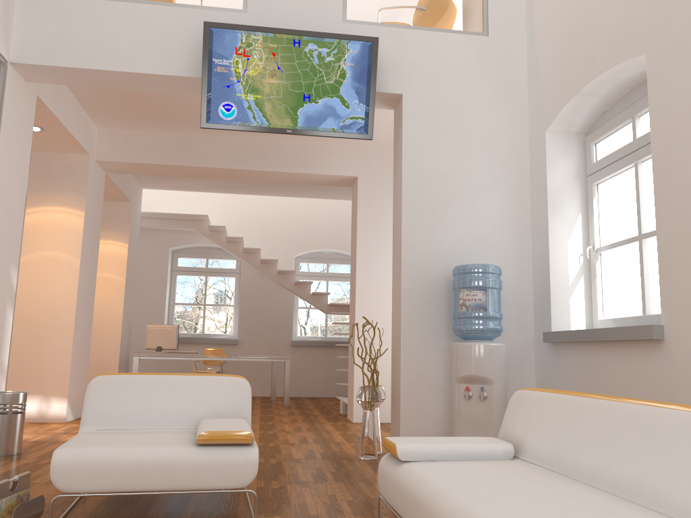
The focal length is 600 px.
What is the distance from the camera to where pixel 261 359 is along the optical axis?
8899mm

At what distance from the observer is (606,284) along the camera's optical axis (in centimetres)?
475

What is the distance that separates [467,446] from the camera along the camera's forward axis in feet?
8.48

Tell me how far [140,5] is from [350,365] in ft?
15.0

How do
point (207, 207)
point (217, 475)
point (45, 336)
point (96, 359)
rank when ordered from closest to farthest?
point (217, 475) < point (45, 336) < point (96, 359) < point (207, 207)

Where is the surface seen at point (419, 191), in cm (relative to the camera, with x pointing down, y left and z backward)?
(-56, -61, -497)

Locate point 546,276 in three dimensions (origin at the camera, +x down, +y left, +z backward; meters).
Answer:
(0.14, -1.60, -4.74)

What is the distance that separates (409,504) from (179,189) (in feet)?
27.4

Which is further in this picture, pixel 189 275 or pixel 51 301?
pixel 189 275

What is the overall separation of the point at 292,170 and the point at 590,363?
4.43 m

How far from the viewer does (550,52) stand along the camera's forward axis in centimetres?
485

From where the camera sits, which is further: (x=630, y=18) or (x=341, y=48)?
(x=341, y=48)

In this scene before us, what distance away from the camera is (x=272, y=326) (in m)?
11.0

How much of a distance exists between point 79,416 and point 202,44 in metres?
4.58

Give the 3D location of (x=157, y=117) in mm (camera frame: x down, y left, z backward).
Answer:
(-1604, 2122, -6757)

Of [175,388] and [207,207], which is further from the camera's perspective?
[207,207]

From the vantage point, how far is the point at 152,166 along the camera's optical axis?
23.8ft

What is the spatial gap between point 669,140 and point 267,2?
3.35 metres

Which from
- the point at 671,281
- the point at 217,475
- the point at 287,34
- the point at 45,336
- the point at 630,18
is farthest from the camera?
the point at 45,336

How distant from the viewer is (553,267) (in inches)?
185

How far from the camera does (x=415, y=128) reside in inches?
199

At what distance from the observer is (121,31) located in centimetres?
484

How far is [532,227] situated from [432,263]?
0.93 m
